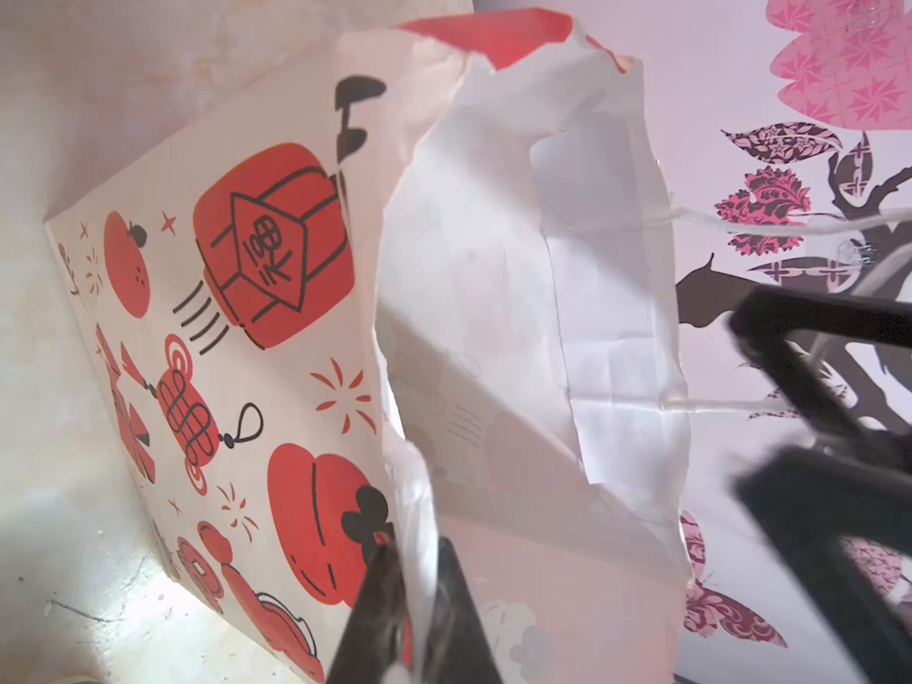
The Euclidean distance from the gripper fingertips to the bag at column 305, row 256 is 7 centimeters.
